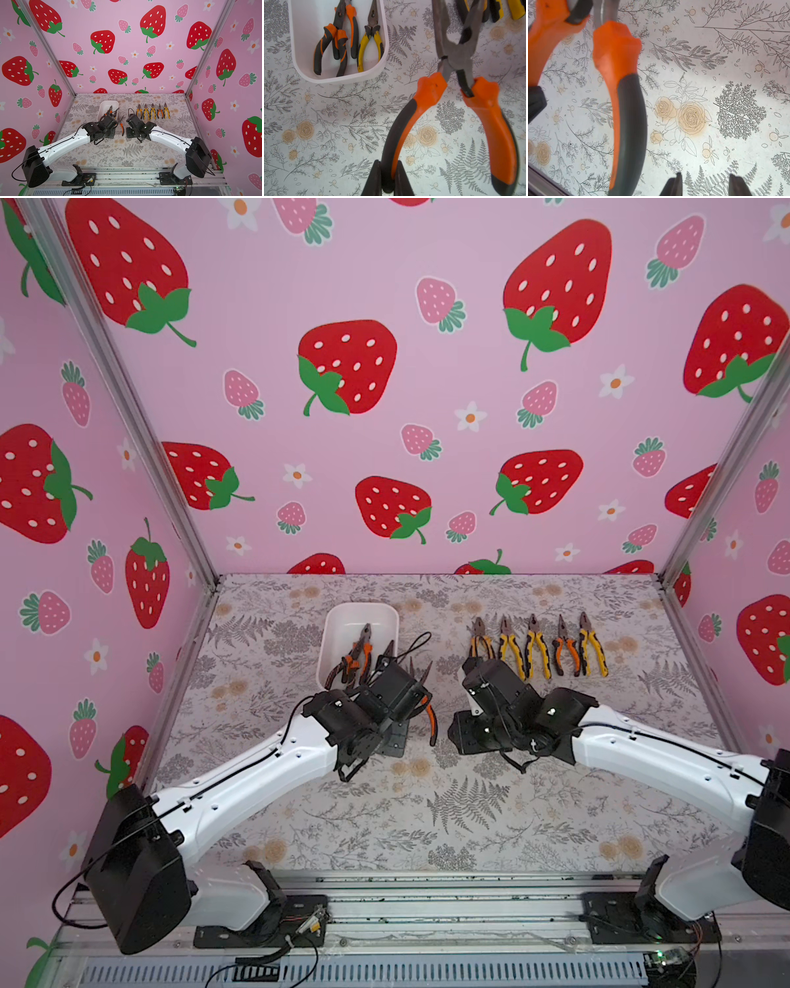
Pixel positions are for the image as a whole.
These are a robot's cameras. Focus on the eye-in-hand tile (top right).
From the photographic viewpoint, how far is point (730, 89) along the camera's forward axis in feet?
0.69

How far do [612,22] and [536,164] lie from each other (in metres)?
0.40

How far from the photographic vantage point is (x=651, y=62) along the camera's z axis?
27.1 centimetres

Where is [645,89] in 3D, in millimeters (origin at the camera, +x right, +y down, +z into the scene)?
(-16, -12, 277)

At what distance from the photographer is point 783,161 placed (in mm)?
180

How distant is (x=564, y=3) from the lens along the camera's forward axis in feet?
0.33

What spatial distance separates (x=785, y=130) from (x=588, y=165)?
11.65 inches

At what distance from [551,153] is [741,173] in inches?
13.01

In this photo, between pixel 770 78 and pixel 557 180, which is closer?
pixel 770 78

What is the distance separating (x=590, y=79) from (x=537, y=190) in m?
0.22

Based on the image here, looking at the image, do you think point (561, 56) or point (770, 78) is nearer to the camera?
point (770, 78)

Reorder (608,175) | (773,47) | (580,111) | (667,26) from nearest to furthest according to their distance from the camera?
(773,47), (667,26), (608,175), (580,111)

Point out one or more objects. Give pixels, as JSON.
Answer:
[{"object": "held pliers", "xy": [625, 98]}]

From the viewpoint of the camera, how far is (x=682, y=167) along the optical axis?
247 mm

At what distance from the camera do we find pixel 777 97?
181 mm

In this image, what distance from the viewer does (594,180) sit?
33.2cm

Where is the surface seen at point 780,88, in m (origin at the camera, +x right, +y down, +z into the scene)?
(0.132, -0.009, 0.179)

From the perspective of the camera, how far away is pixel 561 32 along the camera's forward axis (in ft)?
0.38
